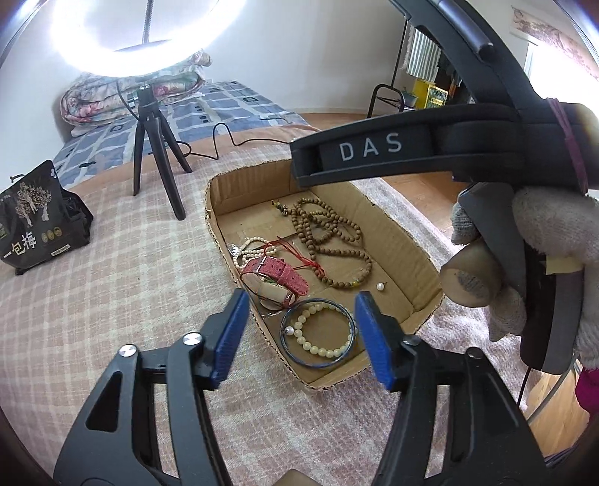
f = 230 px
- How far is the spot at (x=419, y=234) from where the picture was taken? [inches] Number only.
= 13.0
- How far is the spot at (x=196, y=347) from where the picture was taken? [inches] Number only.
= 2.7
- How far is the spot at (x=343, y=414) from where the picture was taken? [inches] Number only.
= 6.3
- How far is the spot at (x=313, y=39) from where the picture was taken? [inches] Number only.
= 49.2
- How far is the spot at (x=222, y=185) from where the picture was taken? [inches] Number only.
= 11.2
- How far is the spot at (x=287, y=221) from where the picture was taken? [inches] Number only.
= 12.2
